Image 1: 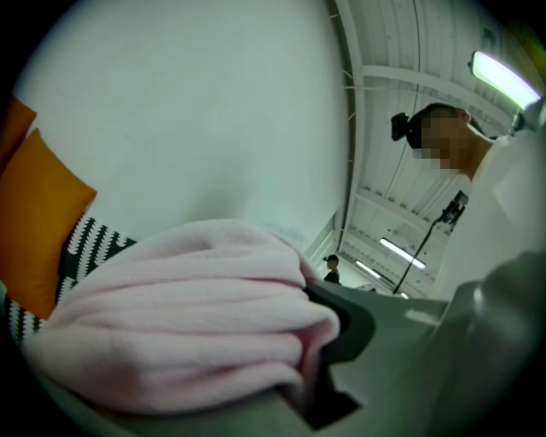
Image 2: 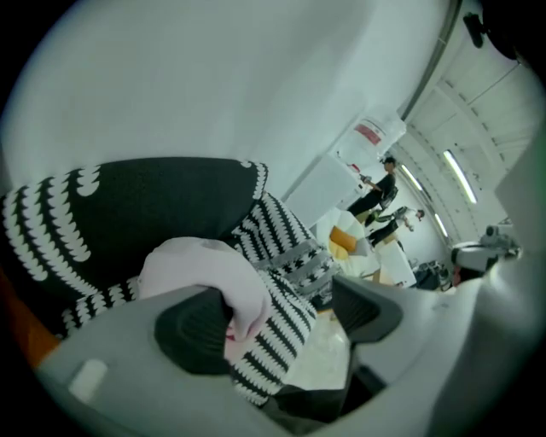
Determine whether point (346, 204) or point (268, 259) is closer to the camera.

Point (268, 259).

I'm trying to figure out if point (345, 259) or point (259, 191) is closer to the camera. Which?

Point (259, 191).

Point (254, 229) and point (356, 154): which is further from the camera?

Point (356, 154).

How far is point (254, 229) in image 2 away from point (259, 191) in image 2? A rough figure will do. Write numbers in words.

Seventeen centimetres.

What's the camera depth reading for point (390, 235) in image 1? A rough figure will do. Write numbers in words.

Two hundred eighty centimetres.

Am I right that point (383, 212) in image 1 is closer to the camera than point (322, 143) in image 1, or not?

No.

